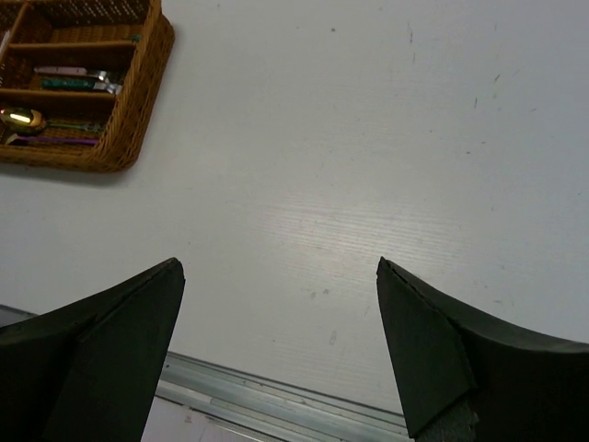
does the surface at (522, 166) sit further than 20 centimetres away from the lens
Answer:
Yes.
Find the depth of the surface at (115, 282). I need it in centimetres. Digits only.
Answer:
48.0
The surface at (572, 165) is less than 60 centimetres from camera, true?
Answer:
Yes.
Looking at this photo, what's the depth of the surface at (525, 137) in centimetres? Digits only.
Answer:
41.5
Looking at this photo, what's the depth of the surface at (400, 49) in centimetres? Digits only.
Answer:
48.6
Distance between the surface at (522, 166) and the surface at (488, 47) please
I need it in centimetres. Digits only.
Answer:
17.0
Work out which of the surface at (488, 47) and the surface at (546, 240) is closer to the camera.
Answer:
surface at (546, 240)
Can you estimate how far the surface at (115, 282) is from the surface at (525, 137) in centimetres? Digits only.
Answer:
54.3
